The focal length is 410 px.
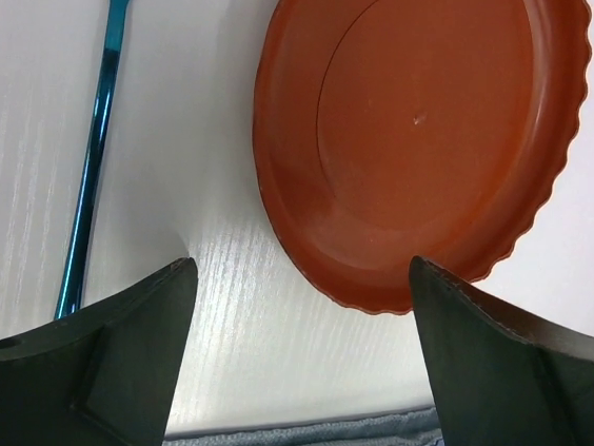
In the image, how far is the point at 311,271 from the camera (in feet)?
0.535

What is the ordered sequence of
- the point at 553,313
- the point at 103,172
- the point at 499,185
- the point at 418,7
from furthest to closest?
the point at 553,313 > the point at 499,185 > the point at 418,7 > the point at 103,172

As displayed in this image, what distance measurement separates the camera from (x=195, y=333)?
0.541 feet

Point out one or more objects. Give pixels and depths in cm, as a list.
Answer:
- red plate (419,127): 17.9 cm
- blue spoon (98,127): 12.4 cm

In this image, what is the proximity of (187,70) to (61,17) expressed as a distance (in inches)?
1.44

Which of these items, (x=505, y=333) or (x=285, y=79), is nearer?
(x=505, y=333)

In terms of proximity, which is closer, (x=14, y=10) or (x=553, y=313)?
(x=14, y=10)

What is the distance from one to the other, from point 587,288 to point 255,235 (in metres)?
0.273

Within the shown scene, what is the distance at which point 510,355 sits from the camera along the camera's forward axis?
73mm

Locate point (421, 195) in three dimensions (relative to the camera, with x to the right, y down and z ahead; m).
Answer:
(0.059, -0.013, 0.193)

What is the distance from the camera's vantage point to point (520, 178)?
0.698ft

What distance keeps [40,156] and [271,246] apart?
8.6 centimetres

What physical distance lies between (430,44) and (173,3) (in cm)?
10.3

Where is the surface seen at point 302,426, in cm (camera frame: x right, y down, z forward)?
(0.3, 10.4, 21.2)

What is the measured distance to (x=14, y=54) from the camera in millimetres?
109

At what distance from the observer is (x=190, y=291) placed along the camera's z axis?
139mm

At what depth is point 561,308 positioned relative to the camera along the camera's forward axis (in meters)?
0.294

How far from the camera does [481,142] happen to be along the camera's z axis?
19.9cm
